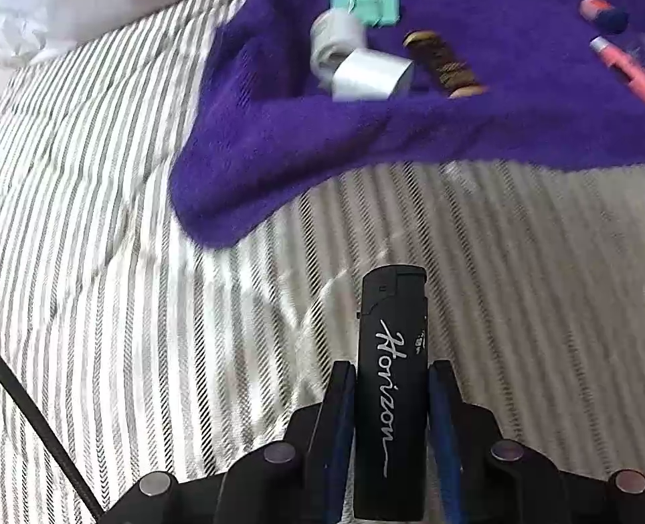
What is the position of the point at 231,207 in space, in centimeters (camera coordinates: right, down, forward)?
(-3.7, -2.2, 16.3)

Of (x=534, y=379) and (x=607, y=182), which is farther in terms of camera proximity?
(x=607, y=182)

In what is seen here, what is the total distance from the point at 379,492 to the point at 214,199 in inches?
4.67

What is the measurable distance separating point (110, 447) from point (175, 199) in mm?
100

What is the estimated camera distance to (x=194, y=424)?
136mm

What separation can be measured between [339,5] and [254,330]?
0.202 meters

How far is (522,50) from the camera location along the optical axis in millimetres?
215

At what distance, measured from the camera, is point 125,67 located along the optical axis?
0.240 m

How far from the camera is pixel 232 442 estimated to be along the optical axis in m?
0.132

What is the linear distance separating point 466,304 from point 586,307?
54 mm

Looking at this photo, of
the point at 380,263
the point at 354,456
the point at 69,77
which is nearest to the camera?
the point at 354,456

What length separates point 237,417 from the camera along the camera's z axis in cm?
13.6

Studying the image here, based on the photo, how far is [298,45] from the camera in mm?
209

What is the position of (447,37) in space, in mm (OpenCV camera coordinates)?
(73, -142, 221)

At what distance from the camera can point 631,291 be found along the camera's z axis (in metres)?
0.144

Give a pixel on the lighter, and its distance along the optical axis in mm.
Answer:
(391,391), 111 mm

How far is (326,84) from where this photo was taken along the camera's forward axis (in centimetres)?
19.0

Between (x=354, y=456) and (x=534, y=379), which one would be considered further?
(x=534, y=379)
